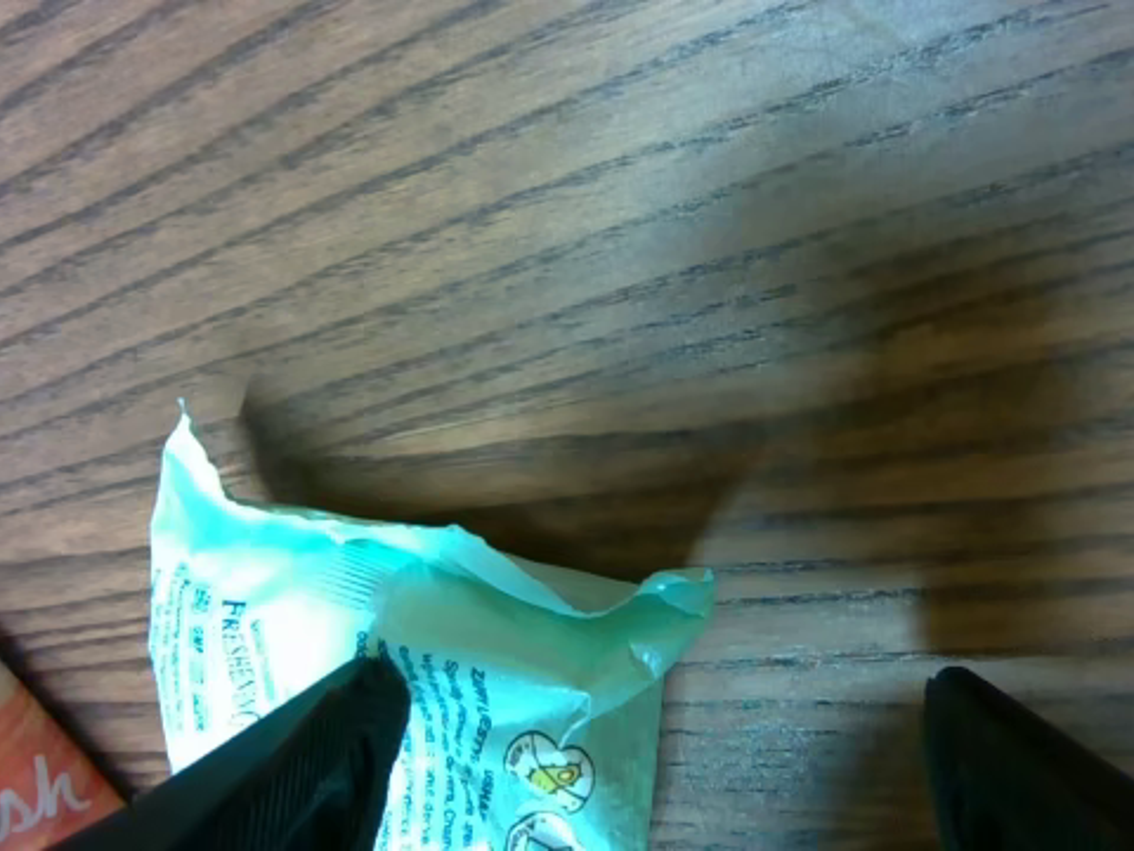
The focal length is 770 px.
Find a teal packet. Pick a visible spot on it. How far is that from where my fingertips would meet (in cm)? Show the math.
Where the fingertips would meet: at (657, 704), depth: about 9.5 cm
Teal packet: at (532, 648), depth: about 9.2 cm
Forward = object depth - fingertip depth = 9.2 - 9.5 = -0.3 cm
Right of the fingertips: about -1.5 cm
Down from the fingertips: about -0.8 cm
Distance = sqrt(forward^2 + right^2 + down^2) = sqrt((-0.3)^2 + (-1.5)^2 + (-0.8)^2) = 1.7 cm
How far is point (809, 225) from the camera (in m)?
0.096
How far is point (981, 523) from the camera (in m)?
0.100
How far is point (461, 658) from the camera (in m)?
0.093
